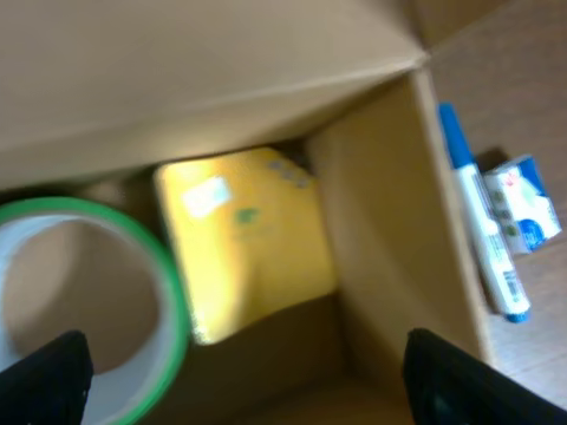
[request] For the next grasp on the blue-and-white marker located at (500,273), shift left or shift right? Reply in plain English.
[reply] I'm going with right.
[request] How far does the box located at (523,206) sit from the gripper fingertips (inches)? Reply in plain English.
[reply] It's 8.3 in.
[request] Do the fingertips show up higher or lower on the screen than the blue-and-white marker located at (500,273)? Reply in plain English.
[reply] In the camera image, the fingertips appear lower than the blue-and-white marker located at (500,273).
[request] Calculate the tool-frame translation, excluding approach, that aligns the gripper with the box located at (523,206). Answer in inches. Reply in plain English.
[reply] In the gripper frame, pointing the fingers straight at the box located at (523,206) calls for a shift of 6.3 in to the right and 0.9 in down.
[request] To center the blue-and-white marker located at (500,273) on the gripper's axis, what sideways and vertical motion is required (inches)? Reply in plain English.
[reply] The gripper should go 5.7 in to the right and 2.3 in down.
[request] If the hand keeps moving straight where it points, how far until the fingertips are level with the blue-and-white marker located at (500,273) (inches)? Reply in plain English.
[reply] Estimated 4.5 in.
